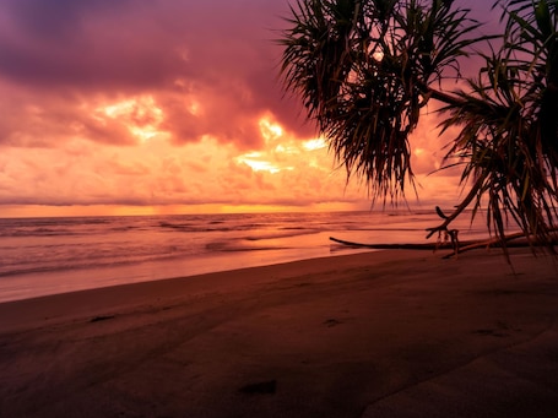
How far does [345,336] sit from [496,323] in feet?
4.70

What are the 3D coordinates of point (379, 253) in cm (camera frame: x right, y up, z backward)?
(354, -154, -1426)

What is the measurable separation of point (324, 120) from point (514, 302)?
3.00 metres

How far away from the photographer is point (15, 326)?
6.53 meters

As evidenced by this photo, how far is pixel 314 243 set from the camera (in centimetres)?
2159

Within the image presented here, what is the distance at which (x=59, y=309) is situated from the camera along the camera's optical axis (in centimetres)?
792

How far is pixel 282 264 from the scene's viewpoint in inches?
516

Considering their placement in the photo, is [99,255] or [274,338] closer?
[274,338]

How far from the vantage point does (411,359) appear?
3.09 meters

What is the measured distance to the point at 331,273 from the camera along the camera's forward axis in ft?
30.9

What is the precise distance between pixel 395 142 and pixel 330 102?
2.87 ft

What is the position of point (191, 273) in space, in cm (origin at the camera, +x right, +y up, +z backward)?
(-250, -188, -1214)

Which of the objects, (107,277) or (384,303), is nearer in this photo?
(384,303)

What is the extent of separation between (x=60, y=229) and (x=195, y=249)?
92.6ft

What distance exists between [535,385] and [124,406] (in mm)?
2665

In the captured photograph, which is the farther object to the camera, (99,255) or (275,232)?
(275,232)

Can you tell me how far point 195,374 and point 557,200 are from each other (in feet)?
10.4

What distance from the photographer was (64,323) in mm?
6255

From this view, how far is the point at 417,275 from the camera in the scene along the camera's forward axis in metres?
7.53

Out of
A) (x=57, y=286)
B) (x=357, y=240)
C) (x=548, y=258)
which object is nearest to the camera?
(x=548, y=258)

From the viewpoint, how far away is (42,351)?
456 cm

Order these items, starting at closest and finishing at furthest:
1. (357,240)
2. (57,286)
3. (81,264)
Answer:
(57,286)
(81,264)
(357,240)

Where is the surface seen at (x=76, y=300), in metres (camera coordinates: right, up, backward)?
(-4.13, -1.88, -8.73)
